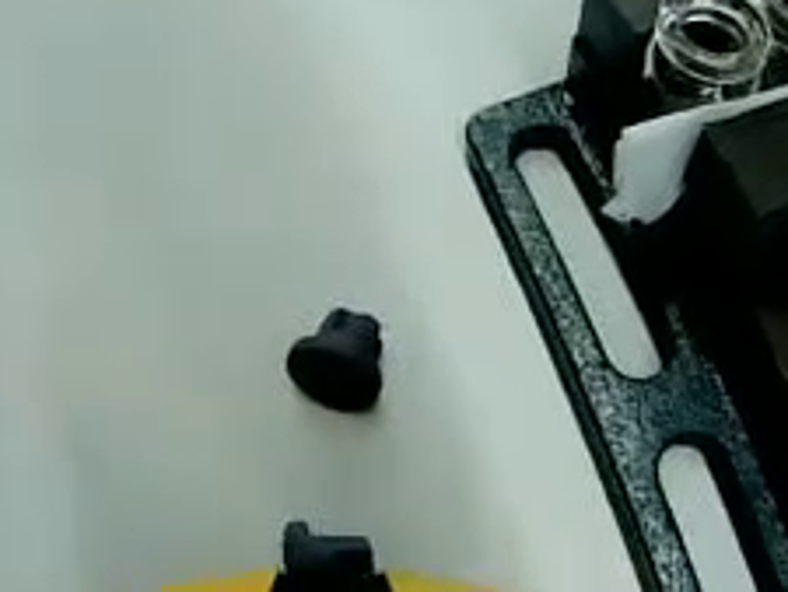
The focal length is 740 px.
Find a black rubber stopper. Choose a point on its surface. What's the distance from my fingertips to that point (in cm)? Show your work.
Where the fingertips would meet: pixel (329, 555), depth: about 12.5 cm
Black rubber stopper: pixel (337, 362), depth: about 13.4 cm
Ahead = object depth - fingertip depth = 13.4 - 12.5 = 0.9 cm
Right of the fingertips: about 0.2 cm
Down from the fingertips: about -3.5 cm
Distance = sqrt(ahead^2 + right^2 + down^2) = sqrt(0.9^2 + 0.2^2 + (-3.5)^2) = 3.6 cm
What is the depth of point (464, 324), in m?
0.14
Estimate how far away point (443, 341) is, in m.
0.14
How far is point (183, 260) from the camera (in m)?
0.17
